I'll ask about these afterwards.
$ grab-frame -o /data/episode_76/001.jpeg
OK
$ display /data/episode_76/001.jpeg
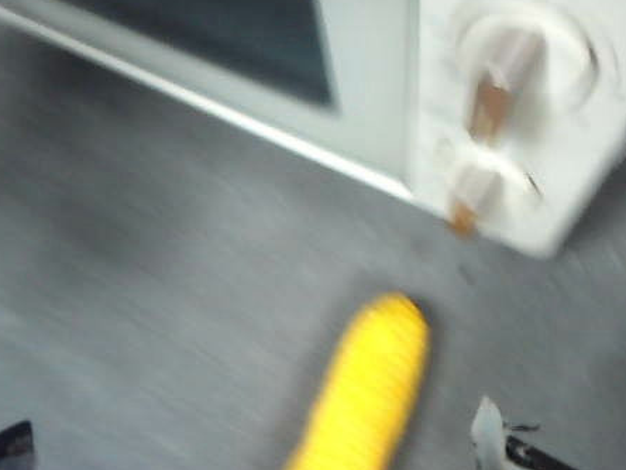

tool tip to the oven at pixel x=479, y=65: 0.105 metres
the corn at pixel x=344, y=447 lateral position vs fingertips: 0.036 metres right
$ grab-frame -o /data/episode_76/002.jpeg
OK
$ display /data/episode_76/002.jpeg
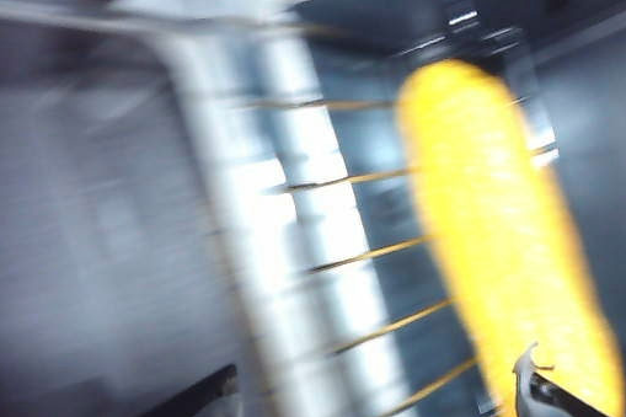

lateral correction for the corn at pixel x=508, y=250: right
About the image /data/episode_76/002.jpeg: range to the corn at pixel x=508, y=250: 0.191 metres
